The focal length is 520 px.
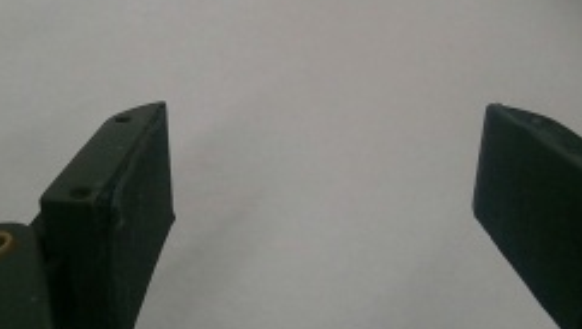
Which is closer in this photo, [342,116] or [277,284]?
[277,284]

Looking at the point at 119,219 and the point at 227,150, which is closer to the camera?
the point at 119,219

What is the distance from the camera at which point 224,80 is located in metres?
0.187

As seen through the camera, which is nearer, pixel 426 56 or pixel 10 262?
pixel 10 262

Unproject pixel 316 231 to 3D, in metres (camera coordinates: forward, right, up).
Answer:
(0.173, 0.008, -0.022)

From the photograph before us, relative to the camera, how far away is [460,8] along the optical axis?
25.8 cm

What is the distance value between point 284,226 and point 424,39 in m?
0.120

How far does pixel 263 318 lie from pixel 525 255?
0.271 ft

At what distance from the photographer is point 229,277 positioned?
15.6 centimetres

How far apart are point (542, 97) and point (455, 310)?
125 millimetres

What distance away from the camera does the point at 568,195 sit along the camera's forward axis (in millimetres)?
83

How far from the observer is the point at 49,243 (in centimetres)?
7.2

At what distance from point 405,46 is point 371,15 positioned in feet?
0.068

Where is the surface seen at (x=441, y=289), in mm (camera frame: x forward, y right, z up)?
(181, 51, -42)

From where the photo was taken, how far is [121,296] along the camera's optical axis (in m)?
0.076

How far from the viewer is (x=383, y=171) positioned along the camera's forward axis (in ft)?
0.637

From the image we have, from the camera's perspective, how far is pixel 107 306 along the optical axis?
0.074m

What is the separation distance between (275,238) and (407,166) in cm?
6.3

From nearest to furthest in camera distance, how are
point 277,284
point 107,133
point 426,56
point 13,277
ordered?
point 13,277 → point 107,133 → point 277,284 → point 426,56

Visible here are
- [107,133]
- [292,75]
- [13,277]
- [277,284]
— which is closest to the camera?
[13,277]

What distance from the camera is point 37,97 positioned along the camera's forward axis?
158mm

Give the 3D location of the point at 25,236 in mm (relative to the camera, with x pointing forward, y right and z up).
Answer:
(71, -37, -10)

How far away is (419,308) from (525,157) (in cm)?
9.3
